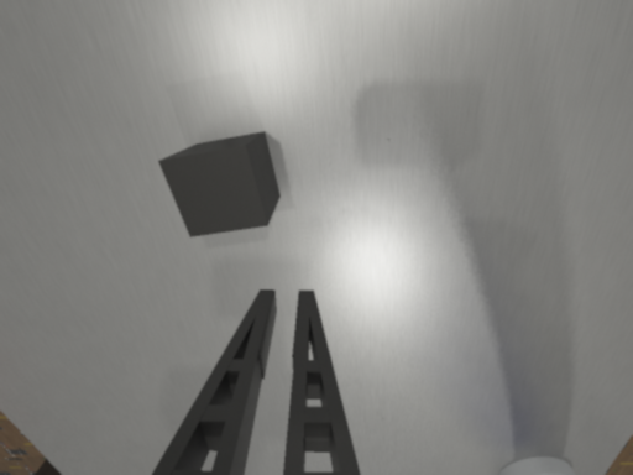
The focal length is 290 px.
| line length the block located at (224, 184) to pixel (153, 181) | 9cm |
| more distant of pixel (153, 181) / the block located at (224, 184) | pixel (153, 181) |
| depth reading for pixel (360, 131) | 20cm |
| farther object (pixel (73, 43) | pixel (219, 285)) | pixel (219, 285) |
| closer to camera (pixel (595, 437) vs pixel (467, 128)) | pixel (467, 128) |
| range to pixel (56, 338) | 30cm |
| pixel (73, 43) → pixel (360, 131) length | 19cm |
